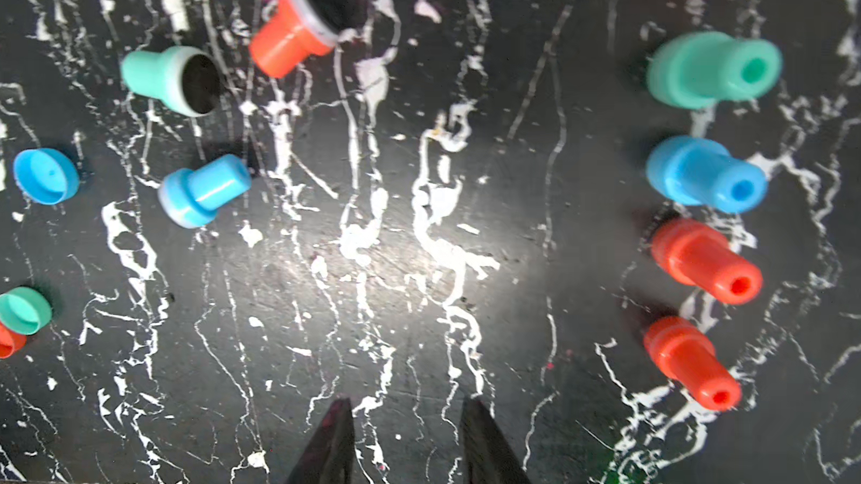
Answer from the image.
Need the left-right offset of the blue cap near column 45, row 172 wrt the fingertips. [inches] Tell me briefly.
Should be 7.5 inches left.
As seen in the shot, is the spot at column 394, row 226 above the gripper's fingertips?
Yes.
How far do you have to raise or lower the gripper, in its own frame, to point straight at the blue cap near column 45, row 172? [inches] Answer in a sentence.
The gripper should go 0.9 inches up.
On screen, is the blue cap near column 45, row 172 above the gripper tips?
Yes.
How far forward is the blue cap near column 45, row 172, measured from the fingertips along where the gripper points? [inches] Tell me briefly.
4.4 inches ahead.
